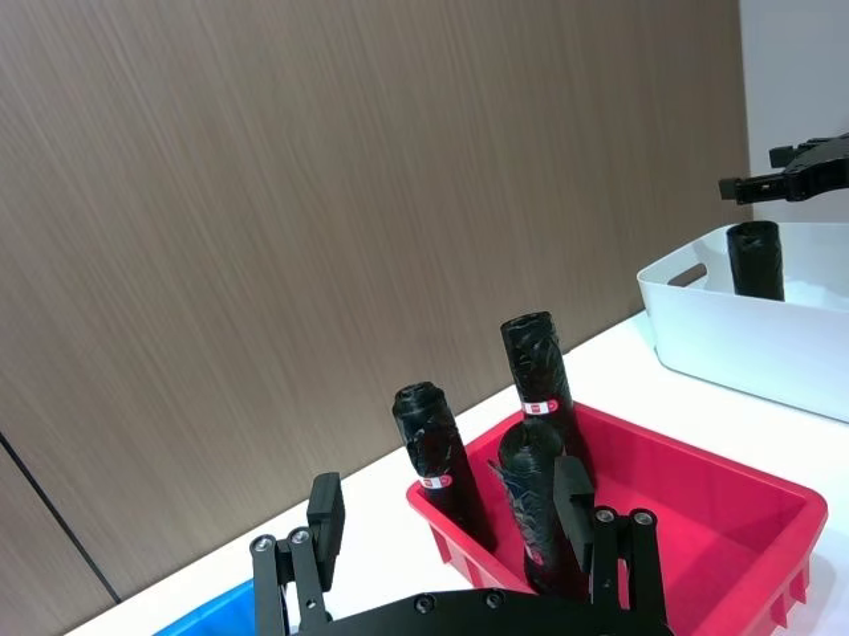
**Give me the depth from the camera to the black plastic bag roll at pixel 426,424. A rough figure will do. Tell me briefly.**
Approximately 384mm.

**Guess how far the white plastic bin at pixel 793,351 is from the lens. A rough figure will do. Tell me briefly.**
Roughly 451mm from the viewpoint.

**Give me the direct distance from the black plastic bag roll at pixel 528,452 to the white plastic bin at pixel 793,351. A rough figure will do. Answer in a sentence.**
It's about 315mm.

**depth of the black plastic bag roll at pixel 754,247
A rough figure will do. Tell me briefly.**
487mm, roughly.

